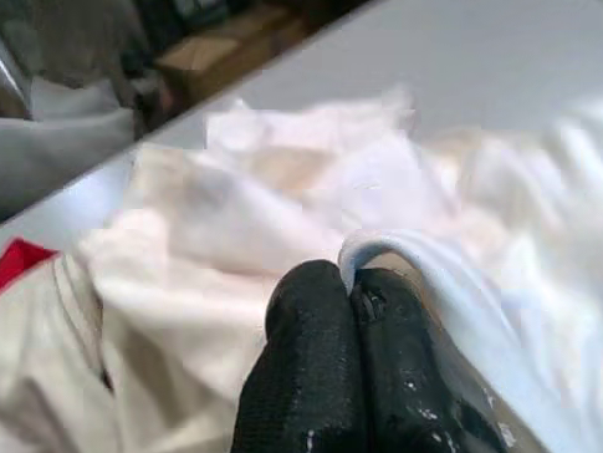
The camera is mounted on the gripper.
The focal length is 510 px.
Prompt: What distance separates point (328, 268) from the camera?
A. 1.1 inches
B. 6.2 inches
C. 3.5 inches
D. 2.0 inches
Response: C. 3.5 inches

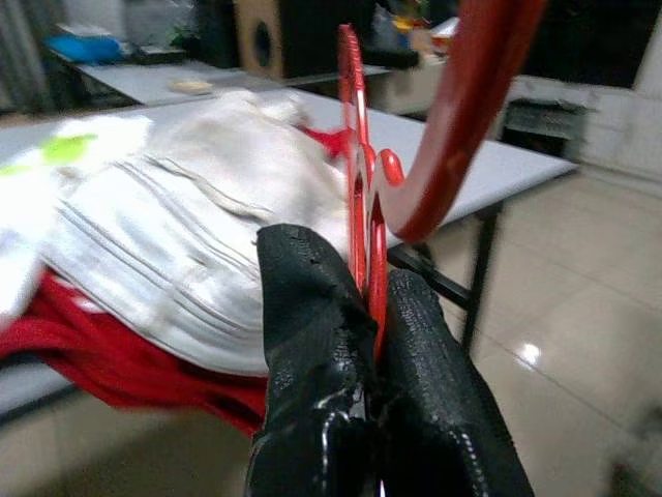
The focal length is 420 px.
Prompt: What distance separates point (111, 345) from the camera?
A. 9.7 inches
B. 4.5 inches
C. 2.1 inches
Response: A. 9.7 inches

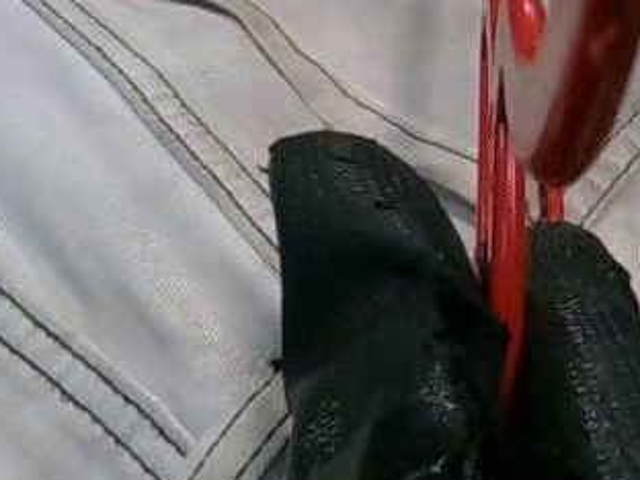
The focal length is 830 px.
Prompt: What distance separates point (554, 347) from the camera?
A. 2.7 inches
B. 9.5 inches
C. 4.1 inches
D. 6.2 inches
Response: A. 2.7 inches

